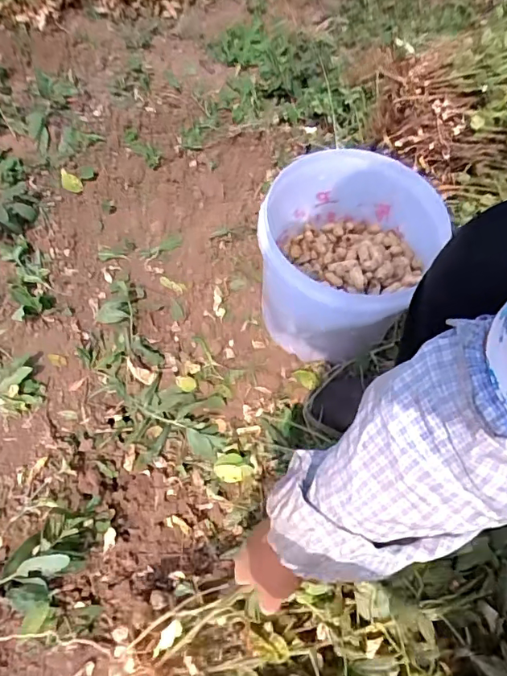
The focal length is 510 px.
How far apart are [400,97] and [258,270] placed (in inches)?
14.58

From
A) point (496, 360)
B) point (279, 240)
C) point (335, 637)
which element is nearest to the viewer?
point (496, 360)

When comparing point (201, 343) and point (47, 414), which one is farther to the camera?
point (201, 343)

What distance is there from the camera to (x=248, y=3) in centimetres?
132.8

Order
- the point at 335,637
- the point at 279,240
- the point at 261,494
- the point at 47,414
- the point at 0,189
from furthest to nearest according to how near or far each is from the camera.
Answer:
the point at 0,189 > the point at 279,240 > the point at 47,414 > the point at 261,494 > the point at 335,637

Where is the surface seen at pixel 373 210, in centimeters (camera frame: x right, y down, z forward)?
(18.7, -20.0, 80.2)

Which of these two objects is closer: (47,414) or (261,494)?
(261,494)

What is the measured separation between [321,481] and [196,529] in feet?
1.041

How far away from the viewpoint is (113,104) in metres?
1.090

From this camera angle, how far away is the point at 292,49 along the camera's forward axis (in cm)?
119.3

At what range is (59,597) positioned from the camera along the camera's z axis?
1.943 feet

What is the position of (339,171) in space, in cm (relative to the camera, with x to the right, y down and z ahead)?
(12.4, -24.1, 74.2)

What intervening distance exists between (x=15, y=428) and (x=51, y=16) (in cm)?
104.8

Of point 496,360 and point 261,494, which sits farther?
point 261,494

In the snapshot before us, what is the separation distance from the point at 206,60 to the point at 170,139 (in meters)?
0.277

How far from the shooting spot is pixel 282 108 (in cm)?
112.1

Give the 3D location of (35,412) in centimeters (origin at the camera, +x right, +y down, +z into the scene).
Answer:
(-31.3, 10.7, 73.4)

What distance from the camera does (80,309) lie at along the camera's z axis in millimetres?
825

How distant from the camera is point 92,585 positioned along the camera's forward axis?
2.008 ft

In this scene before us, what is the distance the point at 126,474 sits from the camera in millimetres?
696

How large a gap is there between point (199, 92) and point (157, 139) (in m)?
0.175

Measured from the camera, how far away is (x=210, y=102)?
3.667 ft

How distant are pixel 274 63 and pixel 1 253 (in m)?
0.745
